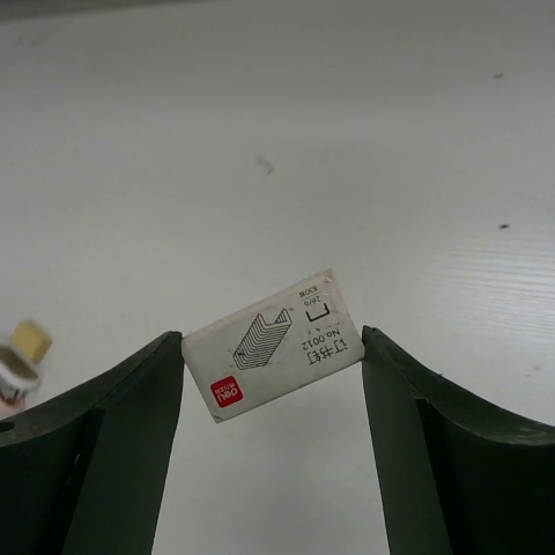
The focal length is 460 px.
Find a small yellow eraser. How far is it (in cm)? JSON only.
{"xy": [31, 341], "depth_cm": 39.1}
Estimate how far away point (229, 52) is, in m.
0.41
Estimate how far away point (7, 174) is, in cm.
46.3
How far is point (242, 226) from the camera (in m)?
0.36
